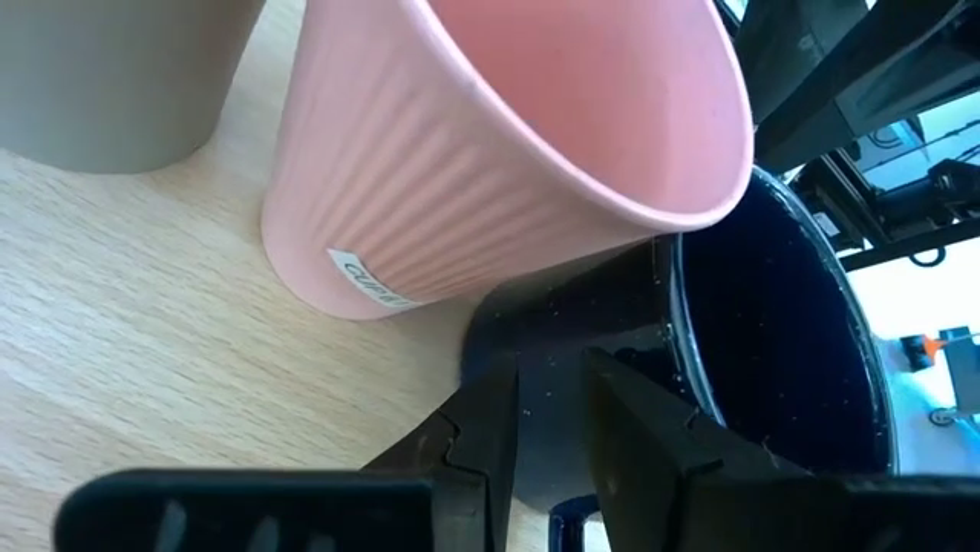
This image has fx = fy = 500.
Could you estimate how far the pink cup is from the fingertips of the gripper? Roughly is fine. 6 cm
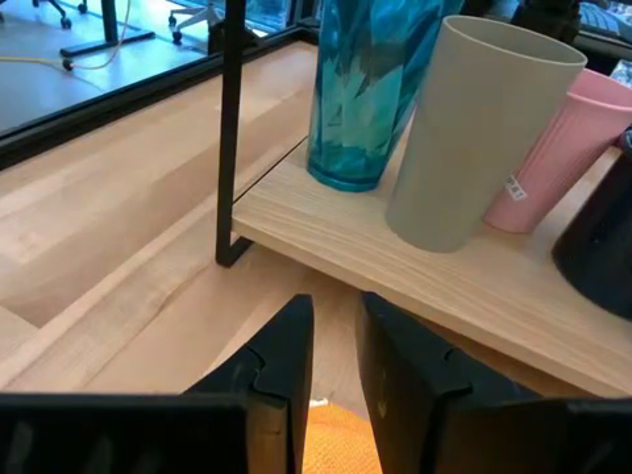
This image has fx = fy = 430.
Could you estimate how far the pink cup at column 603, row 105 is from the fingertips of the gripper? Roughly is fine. 23 cm
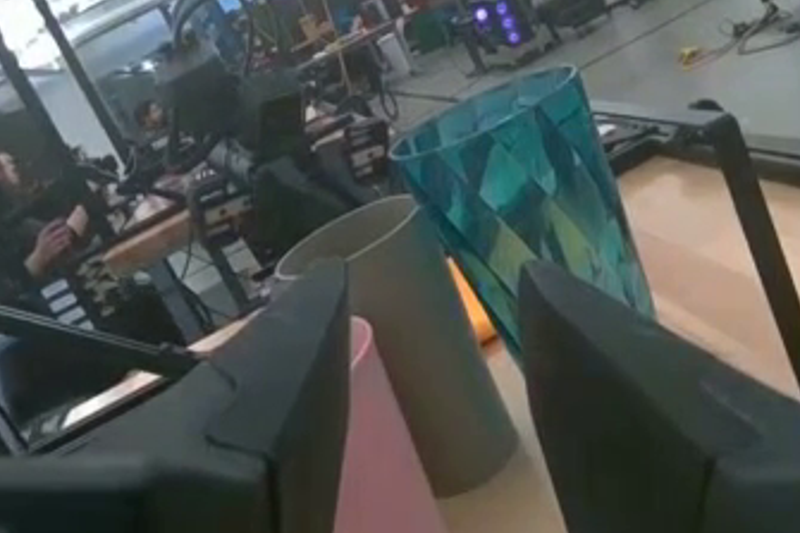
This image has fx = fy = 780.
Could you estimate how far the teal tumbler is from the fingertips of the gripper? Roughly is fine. 20 cm
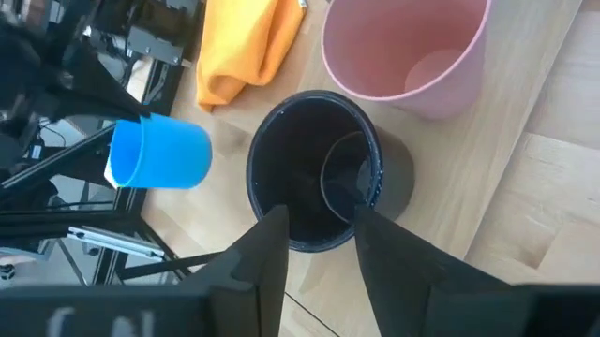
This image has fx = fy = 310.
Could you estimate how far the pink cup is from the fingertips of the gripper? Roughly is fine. 17 cm
